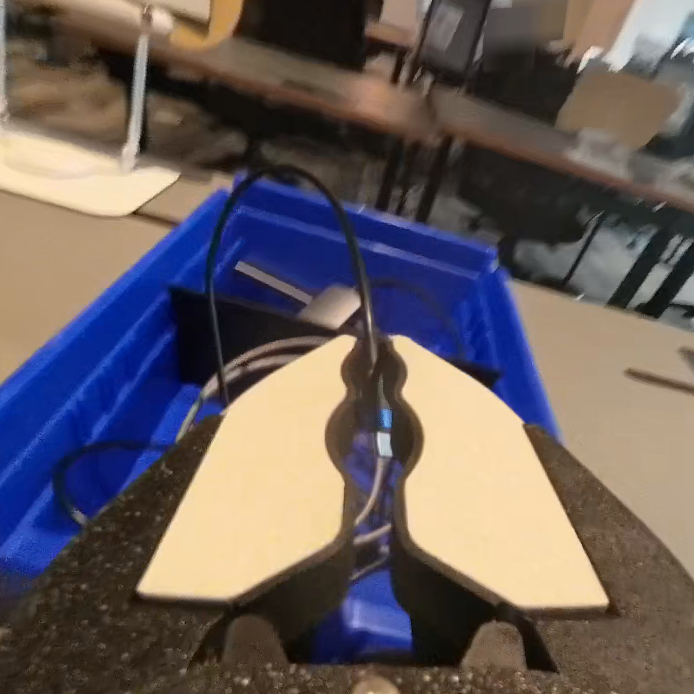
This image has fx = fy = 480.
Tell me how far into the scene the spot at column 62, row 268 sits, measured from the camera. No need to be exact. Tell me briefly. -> Close to 16 in.
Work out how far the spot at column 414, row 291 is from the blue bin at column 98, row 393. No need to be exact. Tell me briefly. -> ~10 in
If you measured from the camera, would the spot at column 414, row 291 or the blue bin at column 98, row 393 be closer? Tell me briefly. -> Closer: the blue bin at column 98, row 393
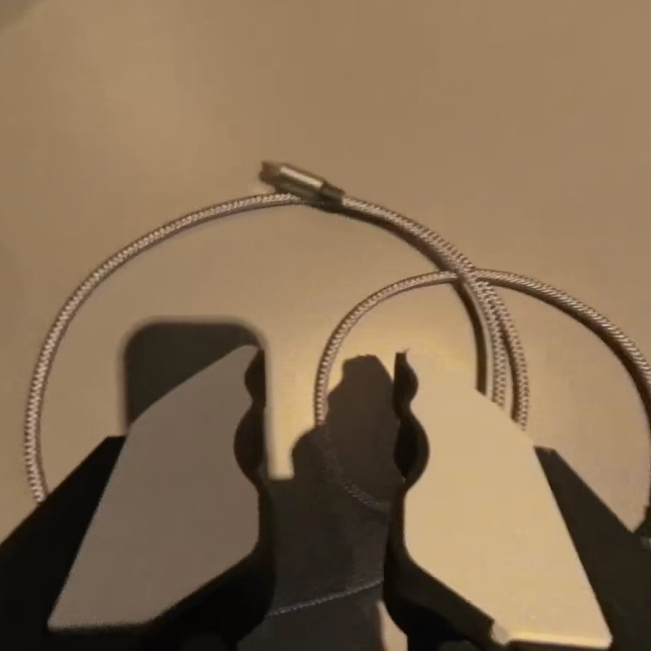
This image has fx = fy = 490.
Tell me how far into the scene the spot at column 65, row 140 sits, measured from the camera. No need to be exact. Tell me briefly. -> Close to 7 in.
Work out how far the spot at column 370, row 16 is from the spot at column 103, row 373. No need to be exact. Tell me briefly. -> ~6 in
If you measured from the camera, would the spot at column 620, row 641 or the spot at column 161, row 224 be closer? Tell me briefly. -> Closer: the spot at column 620, row 641
